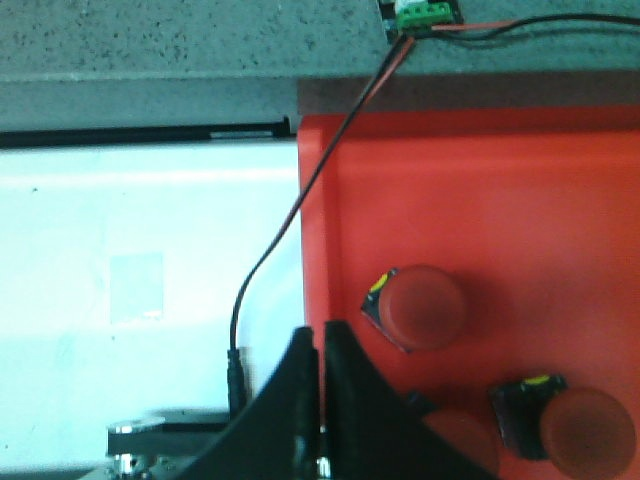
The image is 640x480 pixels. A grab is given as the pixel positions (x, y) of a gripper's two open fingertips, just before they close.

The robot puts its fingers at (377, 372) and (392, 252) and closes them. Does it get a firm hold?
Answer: Yes

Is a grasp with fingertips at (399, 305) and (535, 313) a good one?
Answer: No

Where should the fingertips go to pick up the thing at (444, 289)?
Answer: [[384, 257], [440, 370]]

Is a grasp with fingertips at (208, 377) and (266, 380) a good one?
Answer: Yes

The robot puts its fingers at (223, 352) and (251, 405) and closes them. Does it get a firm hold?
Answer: No

